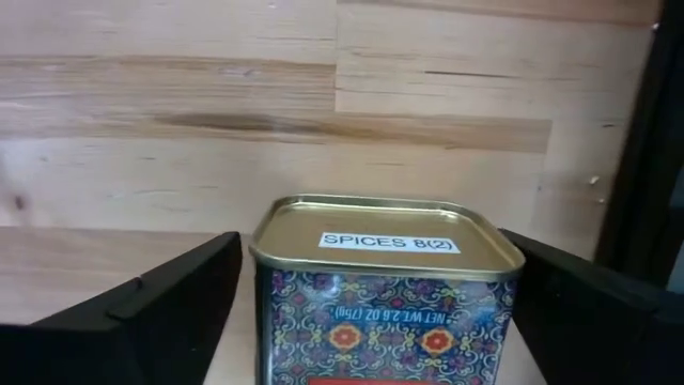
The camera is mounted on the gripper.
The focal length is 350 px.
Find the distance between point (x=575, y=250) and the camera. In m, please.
0.127m
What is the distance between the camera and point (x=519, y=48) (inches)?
4.2in
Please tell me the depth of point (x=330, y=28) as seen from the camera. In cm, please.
10.5cm
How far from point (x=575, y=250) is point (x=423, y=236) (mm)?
71mm
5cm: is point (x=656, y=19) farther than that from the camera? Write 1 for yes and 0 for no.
1
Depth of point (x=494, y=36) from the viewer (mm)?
105mm
